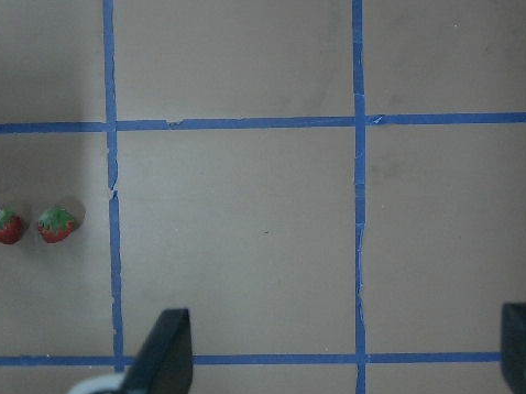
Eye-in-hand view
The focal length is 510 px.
[INFO] distance, fingertips to the strawberry at (6, 230) (cm): 43.8
